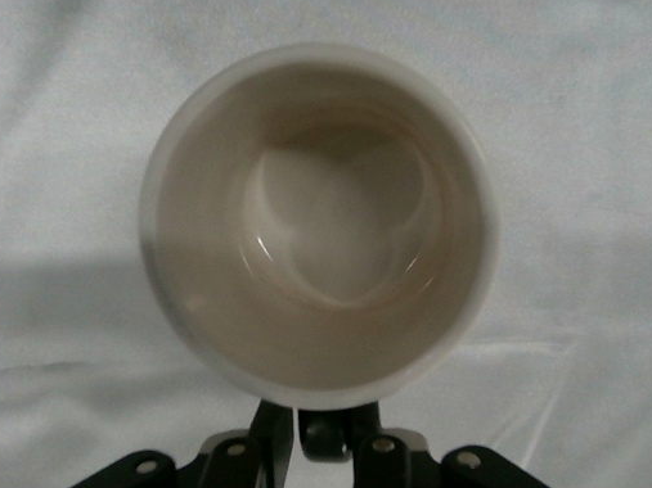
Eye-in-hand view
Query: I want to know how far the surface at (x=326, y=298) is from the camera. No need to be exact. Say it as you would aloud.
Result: eight inches
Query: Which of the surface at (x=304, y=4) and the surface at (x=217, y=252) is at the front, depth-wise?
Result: the surface at (x=217, y=252)
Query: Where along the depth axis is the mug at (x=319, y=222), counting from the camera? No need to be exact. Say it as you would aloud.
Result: eight inches
